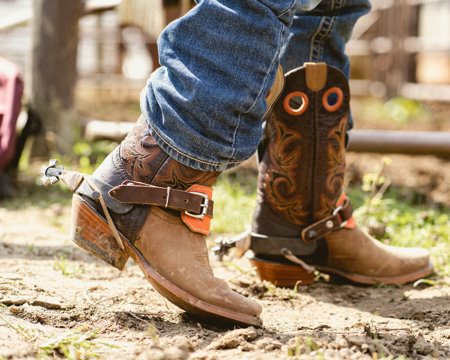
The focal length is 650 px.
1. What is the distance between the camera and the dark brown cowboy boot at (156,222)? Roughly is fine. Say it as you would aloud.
eighty-four centimetres
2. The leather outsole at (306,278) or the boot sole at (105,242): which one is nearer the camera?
the boot sole
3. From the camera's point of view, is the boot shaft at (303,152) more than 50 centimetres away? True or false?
true
